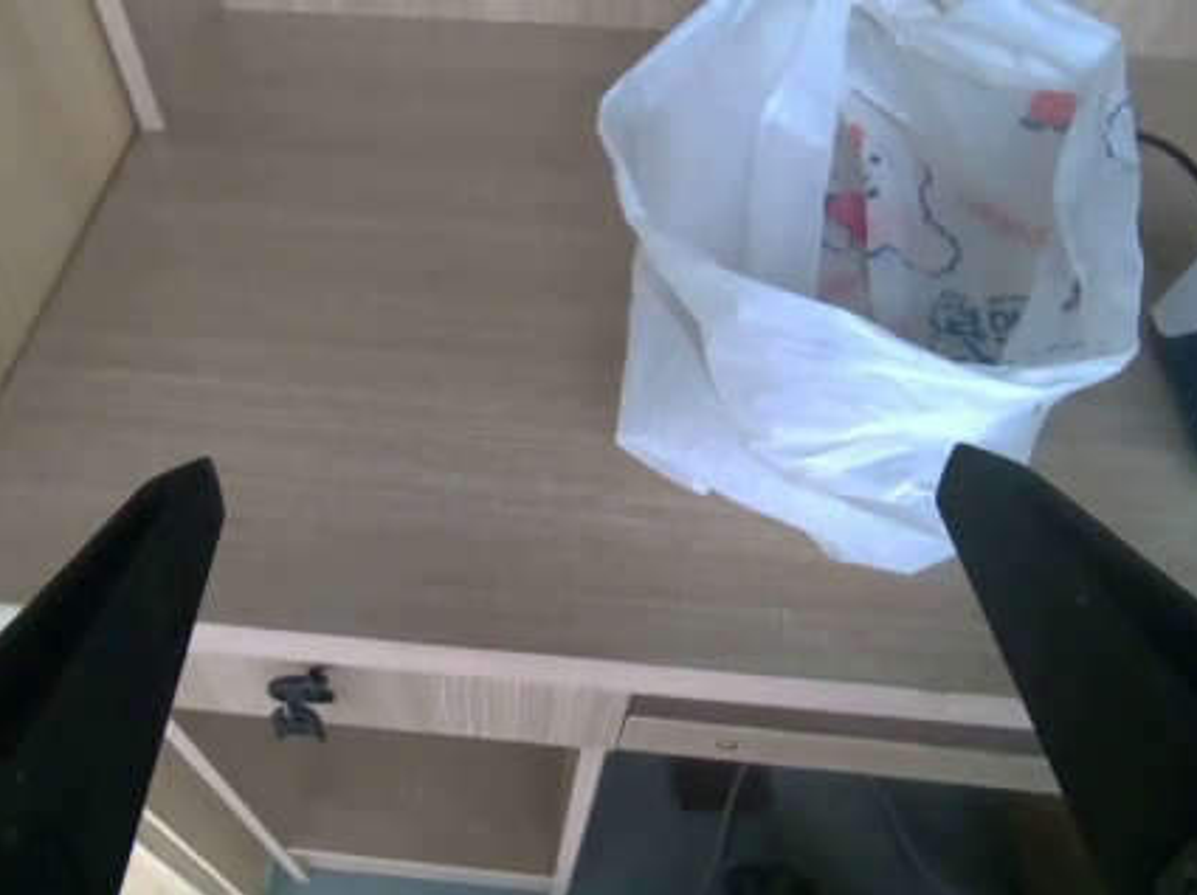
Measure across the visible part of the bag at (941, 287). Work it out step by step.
Actual size ≈ 20.3 cm
Opposite edges: (635, 287), (1139, 287)
Apparent size = 1139 − 635 = 504 px
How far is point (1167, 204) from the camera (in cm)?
52.7
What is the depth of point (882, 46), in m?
0.49
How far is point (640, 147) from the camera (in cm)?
46.7
